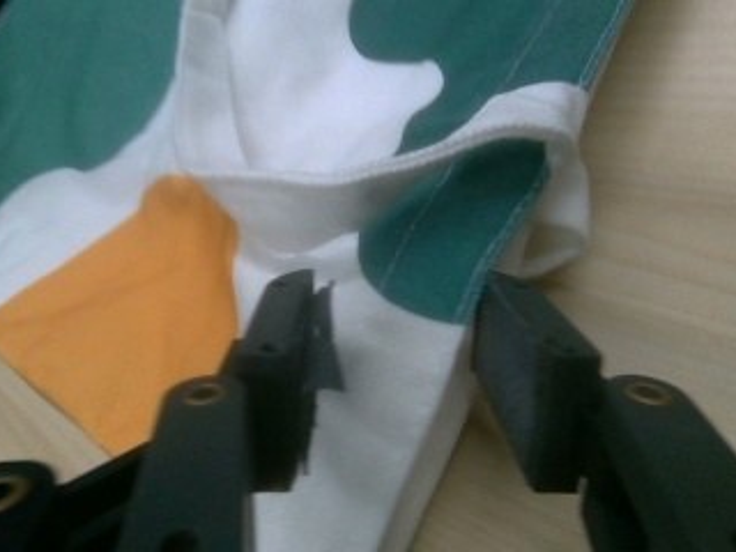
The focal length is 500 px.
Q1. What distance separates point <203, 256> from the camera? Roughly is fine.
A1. 19 cm.

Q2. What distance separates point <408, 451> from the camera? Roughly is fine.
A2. 9 cm.

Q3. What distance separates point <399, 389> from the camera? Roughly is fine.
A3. 10 cm.

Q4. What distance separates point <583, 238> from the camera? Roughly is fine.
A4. 12 cm.

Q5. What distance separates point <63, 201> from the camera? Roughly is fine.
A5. 25 cm.

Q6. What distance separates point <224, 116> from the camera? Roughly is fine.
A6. 20 cm.

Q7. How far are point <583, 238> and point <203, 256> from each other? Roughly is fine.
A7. 13 cm.

